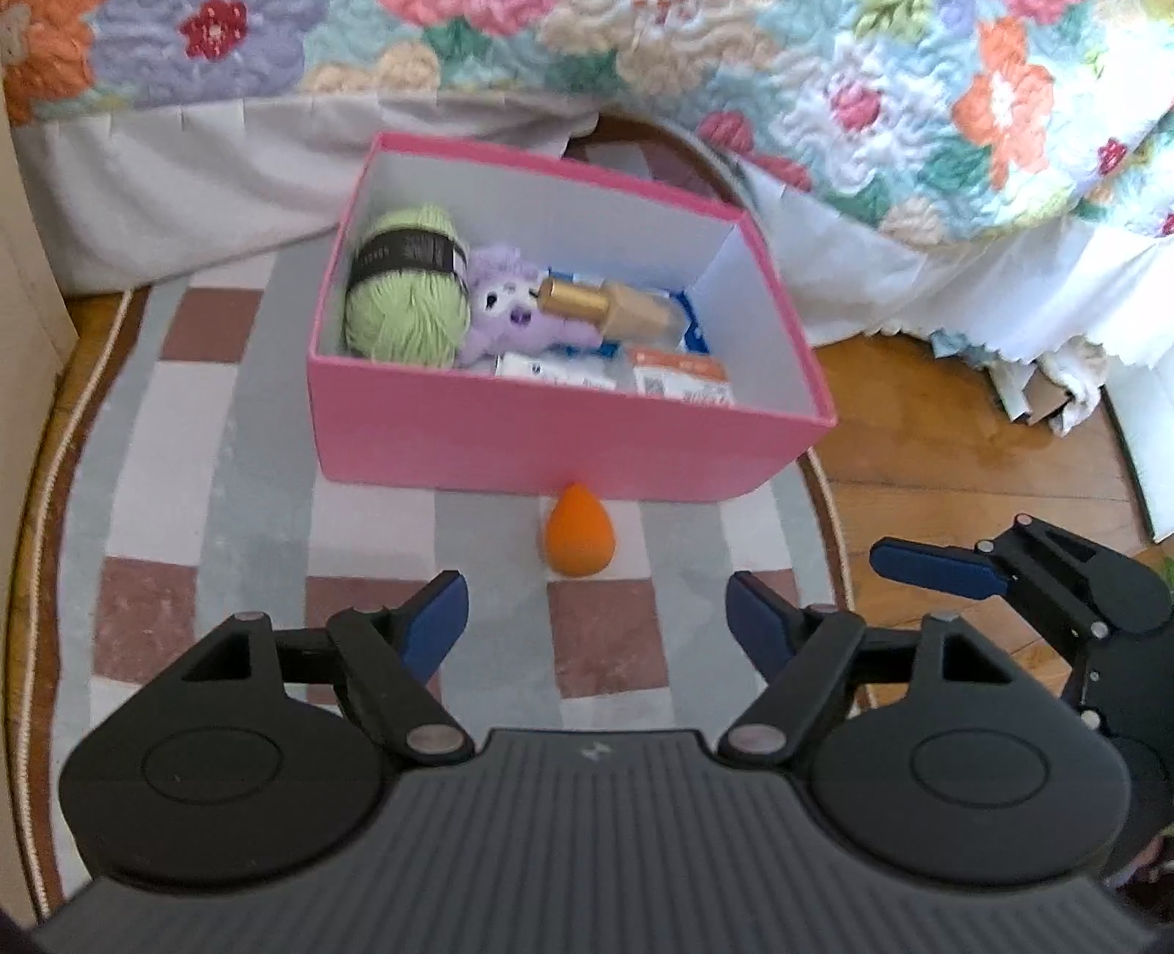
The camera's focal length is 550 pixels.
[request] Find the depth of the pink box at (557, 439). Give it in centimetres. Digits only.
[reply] 27.4
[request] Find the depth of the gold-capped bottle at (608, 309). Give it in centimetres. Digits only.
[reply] 36.4
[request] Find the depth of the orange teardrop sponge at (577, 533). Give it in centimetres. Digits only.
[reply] 29.2
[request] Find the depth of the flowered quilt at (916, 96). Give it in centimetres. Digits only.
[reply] 28.0
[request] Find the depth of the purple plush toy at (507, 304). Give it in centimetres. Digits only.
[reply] 34.9
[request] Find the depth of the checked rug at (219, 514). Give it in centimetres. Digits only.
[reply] 25.0
